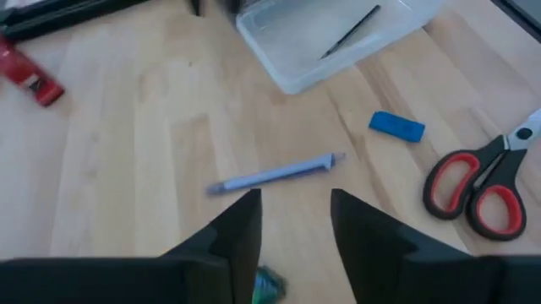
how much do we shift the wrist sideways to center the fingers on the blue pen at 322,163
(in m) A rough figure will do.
right 0.04

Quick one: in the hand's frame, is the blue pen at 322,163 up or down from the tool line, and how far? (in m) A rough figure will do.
down 0.04

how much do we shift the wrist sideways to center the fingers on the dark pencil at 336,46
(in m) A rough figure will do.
right 0.07

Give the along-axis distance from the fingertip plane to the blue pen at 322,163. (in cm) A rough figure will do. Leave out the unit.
15

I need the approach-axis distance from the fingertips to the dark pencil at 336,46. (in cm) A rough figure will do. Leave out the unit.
26

